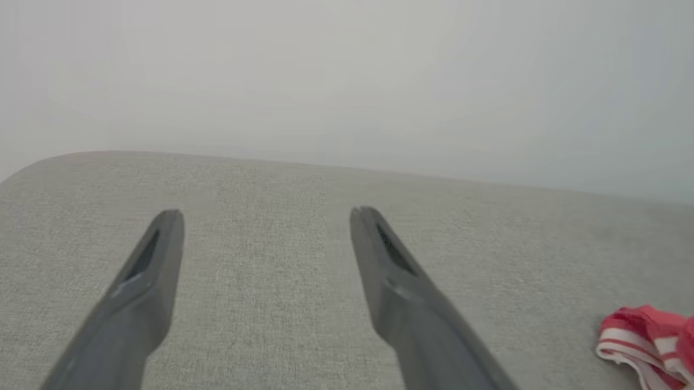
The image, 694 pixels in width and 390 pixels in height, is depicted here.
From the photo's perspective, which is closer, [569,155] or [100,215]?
[100,215]

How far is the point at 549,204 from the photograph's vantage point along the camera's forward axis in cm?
45.7

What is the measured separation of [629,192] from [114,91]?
31.60 inches

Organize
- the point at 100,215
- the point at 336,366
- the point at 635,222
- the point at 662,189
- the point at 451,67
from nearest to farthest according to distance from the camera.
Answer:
the point at 336,366, the point at 100,215, the point at 635,222, the point at 451,67, the point at 662,189

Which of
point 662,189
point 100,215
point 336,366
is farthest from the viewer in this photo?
point 662,189

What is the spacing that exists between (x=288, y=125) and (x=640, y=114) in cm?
50.8

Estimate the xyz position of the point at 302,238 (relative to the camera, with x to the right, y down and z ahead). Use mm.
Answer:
(-36, 34, 336)

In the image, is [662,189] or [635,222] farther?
[662,189]

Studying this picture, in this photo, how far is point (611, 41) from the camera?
23.51 inches

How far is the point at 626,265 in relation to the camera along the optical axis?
377 millimetres

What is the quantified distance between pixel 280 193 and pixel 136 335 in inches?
12.70

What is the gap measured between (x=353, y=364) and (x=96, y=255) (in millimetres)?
198

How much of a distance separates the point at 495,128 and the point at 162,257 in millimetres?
621

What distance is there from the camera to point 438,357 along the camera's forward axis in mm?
71

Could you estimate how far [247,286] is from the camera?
283mm

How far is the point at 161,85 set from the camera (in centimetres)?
52.9

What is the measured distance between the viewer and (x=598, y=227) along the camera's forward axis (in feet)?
1.397

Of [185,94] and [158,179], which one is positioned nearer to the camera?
[158,179]

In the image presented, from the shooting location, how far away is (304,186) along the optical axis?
41.5 cm

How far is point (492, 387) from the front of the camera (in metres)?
0.066

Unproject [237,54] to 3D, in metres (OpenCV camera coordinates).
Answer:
(-0.144, -0.186, 0.523)

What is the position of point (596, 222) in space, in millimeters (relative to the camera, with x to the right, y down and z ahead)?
(228, 24, 435)

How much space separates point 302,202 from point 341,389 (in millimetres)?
183
